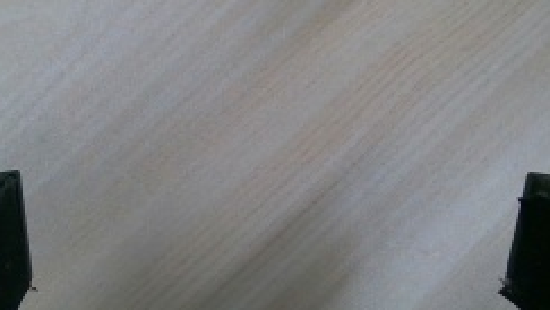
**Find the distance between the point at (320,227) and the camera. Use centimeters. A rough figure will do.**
About 14cm.

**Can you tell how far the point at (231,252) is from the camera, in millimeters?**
I'd say 133mm.

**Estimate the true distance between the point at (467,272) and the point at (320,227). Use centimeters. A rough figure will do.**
Approximately 4cm.

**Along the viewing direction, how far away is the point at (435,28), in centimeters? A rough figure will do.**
Approximately 16cm.

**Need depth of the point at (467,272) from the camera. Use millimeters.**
About 144mm.

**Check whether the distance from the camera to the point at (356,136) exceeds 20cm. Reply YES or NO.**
NO

